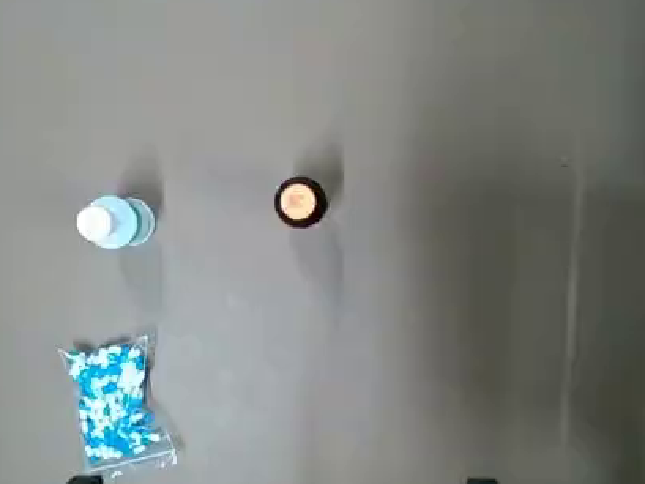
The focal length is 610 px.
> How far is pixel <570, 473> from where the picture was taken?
606 millimeters
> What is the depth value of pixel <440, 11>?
593 millimeters
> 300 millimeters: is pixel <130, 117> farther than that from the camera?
yes
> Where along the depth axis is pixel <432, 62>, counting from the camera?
595 millimeters
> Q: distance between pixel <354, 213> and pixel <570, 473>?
345 millimeters
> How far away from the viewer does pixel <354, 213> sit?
602 millimeters
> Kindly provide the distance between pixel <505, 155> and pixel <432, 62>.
112 millimeters
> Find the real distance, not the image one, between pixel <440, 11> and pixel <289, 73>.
154 millimeters
